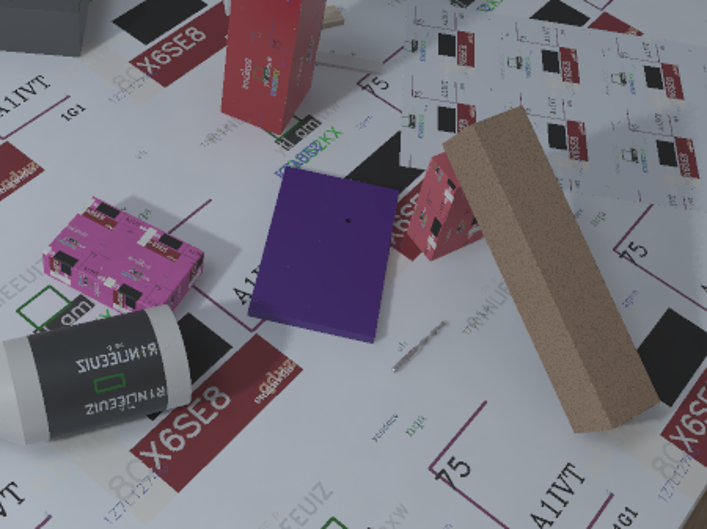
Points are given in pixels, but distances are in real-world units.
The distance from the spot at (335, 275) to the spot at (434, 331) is 81 millimeters.
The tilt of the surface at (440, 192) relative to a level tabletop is 90 deg.
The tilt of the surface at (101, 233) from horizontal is 0 deg.
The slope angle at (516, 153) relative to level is 27 deg.
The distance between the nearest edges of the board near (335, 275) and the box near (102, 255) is 39 millimeters.
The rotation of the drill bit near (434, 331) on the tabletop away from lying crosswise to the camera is 49 deg.
